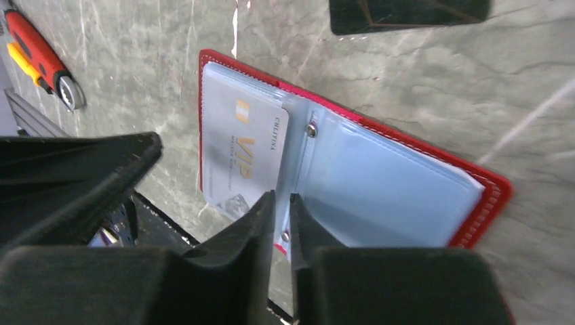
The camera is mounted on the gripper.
Horizontal move in the image needed to bring the silver-grey credit card to the card holder at (394, 194): right.
Vertical direction in the photo, the card holder at (394, 194) to the small metal rivet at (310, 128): up.
the on-screen vertical direction for getting the silver-grey credit card to the card holder at (394, 194) is down
Looking at the small metal rivet, you'd find the gripper off to the left in this shot.
